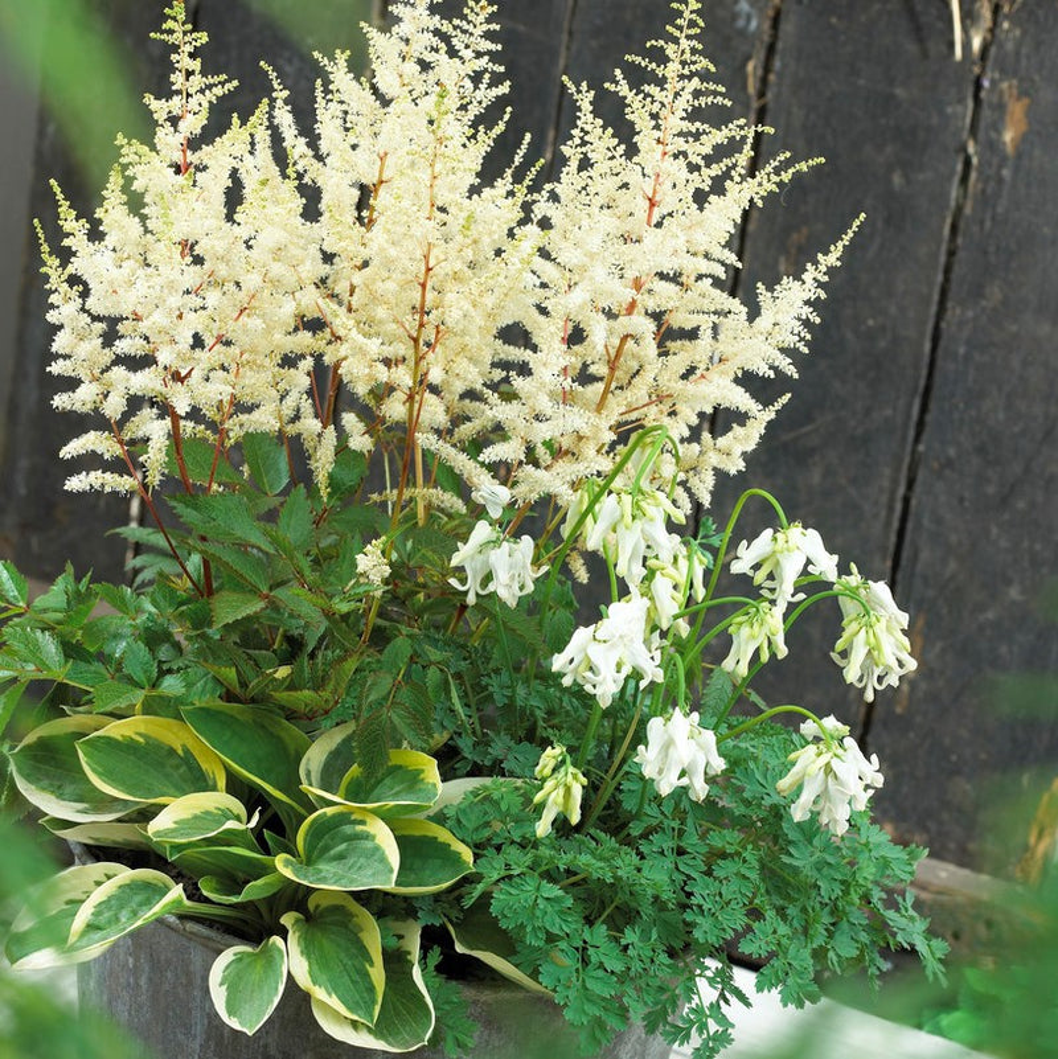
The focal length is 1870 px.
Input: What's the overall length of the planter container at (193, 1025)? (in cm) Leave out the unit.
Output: 34.0
